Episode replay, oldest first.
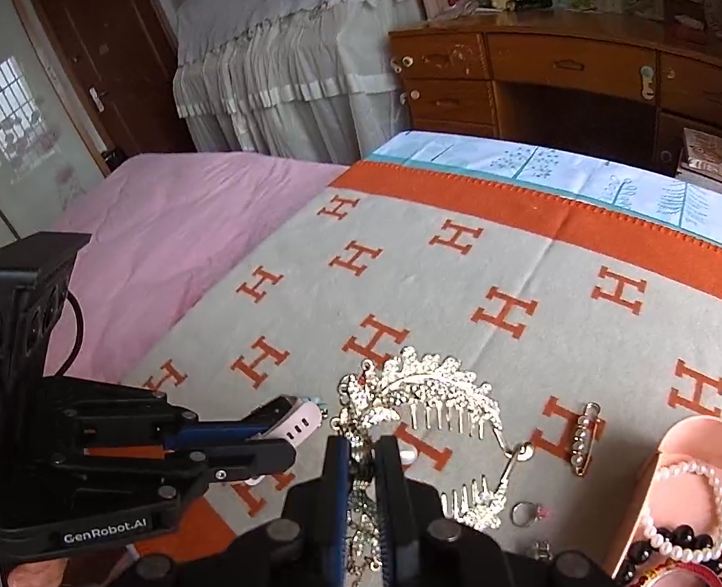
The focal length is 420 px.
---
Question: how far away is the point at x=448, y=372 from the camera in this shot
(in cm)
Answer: approximately 14.0 cm

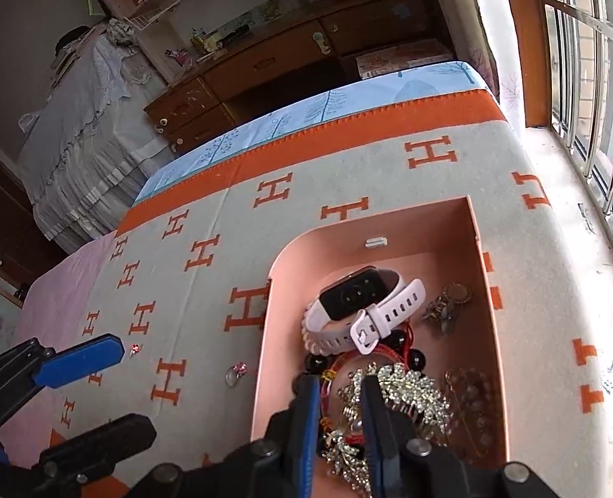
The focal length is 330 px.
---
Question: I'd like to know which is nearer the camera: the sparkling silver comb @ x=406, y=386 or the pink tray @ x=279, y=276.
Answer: the sparkling silver comb

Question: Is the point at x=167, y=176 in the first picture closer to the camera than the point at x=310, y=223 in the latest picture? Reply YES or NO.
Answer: NO

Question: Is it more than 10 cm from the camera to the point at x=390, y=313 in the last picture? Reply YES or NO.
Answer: YES

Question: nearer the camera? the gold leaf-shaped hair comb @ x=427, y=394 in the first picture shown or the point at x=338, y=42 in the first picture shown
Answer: the gold leaf-shaped hair comb @ x=427, y=394 in the first picture shown

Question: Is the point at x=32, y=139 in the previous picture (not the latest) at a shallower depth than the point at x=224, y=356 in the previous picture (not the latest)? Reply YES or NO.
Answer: NO

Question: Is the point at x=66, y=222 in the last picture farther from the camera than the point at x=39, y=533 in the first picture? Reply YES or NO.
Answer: YES

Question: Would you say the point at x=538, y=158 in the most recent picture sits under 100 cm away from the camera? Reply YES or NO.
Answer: YES

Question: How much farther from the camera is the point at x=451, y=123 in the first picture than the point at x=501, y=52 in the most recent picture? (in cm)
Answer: 85.3 cm

